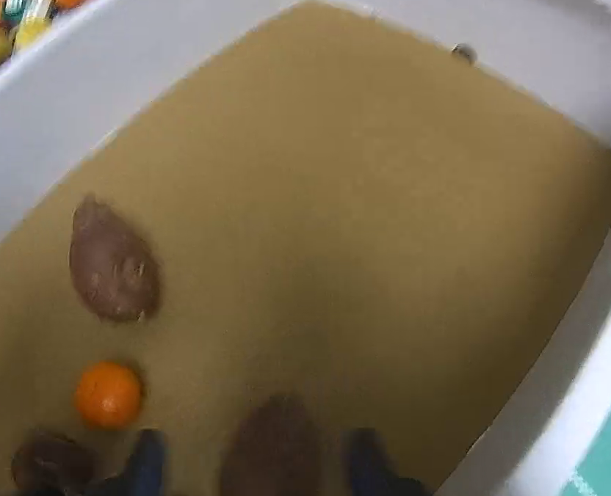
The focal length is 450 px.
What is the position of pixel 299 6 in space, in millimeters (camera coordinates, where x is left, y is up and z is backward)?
(0, 205, -345)

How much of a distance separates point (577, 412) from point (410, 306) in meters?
0.12

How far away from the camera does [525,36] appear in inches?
9.91

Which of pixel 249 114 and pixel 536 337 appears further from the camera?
pixel 249 114

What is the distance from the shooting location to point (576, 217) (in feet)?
0.76

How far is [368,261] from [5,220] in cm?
23.2

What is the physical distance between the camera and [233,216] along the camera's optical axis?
0.25 meters

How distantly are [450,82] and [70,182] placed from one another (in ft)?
0.87

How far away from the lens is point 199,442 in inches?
7.49

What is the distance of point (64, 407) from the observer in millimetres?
201

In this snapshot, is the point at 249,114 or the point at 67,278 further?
the point at 249,114

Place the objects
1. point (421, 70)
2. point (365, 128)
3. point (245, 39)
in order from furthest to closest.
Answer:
point (245, 39)
point (421, 70)
point (365, 128)

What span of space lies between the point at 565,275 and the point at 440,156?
98mm

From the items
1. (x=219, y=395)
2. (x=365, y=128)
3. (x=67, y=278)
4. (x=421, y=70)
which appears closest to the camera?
(x=219, y=395)

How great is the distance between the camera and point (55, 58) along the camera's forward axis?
0.729 feet

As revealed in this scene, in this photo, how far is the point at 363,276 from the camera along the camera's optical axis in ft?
0.74

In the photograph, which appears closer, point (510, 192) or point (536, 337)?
point (536, 337)

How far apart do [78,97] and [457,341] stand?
26.1 centimetres

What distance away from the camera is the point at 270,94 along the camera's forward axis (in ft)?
0.96

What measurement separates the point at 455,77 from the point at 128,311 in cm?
25.8

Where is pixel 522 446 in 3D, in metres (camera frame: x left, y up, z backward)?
(-0.059, -0.049, -0.101)

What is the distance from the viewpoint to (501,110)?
273mm

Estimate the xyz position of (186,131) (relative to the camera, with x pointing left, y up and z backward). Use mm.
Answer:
(75, 78, -282)
